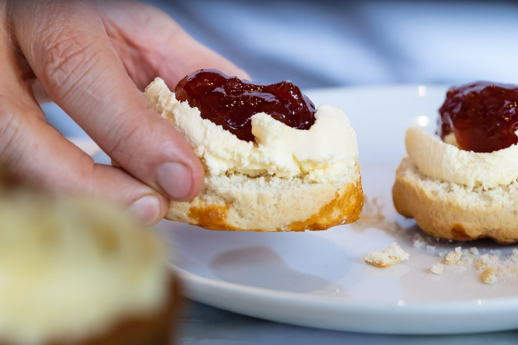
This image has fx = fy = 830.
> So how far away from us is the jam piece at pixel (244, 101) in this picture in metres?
The jam piece at pixel (244, 101) appears at a camera distance of 0.231m.
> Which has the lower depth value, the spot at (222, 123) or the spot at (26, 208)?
Weighing the spot at (222, 123) against the spot at (26, 208) for camera distance, the nearer is the spot at (26, 208).
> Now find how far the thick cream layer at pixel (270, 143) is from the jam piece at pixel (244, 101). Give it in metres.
From the jam piece at pixel (244, 101) to the thick cream layer at pixel (270, 143) it is 0.016m.
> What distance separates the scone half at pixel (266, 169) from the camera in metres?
The distance between the lens and the scone half at pixel (266, 169) is 0.230m.
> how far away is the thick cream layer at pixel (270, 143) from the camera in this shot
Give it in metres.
The thick cream layer at pixel (270, 143) sits 0.223m from the camera.
